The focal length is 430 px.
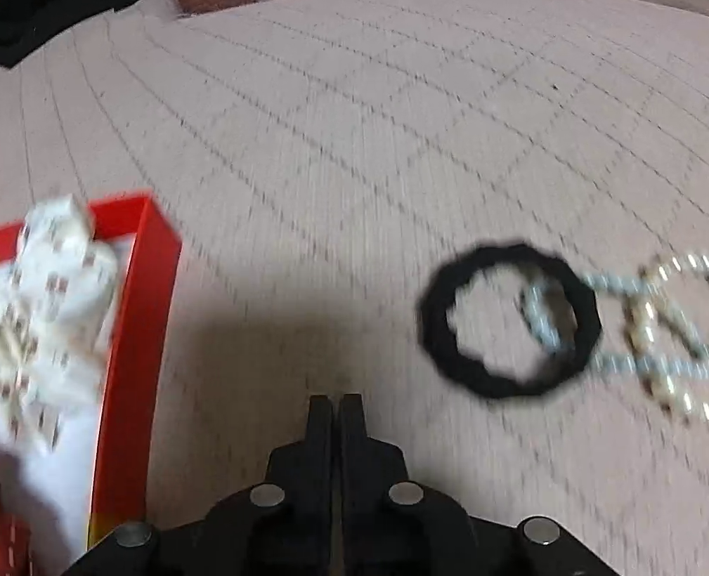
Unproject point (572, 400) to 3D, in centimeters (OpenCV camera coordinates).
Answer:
(6.7, 3.4, 11.8)

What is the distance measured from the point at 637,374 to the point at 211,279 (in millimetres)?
155

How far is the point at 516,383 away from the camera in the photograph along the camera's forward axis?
11.9cm

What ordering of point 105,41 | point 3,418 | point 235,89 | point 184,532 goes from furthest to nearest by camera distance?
point 105,41 → point 235,89 → point 3,418 → point 184,532

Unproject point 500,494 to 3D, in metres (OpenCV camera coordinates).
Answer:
(0.042, 0.058, 0.107)

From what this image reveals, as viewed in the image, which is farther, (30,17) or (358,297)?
(30,17)

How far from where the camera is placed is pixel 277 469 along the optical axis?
0.280ft

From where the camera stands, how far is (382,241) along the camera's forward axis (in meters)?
0.155

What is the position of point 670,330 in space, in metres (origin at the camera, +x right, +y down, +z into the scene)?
(0.111, 0.014, 0.121)

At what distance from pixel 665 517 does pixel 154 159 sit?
0.267 m

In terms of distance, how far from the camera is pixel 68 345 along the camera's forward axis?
0.352 feet

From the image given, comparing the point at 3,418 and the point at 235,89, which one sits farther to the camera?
the point at 235,89

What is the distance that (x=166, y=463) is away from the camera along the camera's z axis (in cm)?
12.2

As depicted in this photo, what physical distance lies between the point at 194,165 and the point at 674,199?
8.74 inches

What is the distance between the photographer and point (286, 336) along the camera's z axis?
0.141m

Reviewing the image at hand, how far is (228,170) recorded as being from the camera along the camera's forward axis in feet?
0.613

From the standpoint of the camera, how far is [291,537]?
0.068 metres

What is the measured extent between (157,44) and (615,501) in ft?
1.360

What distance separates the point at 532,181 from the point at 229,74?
0.190m

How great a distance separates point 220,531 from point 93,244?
3.70 inches

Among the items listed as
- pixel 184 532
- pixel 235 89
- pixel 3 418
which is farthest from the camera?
pixel 235 89

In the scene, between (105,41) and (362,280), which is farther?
(105,41)

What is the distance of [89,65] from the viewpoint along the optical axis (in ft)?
0.973
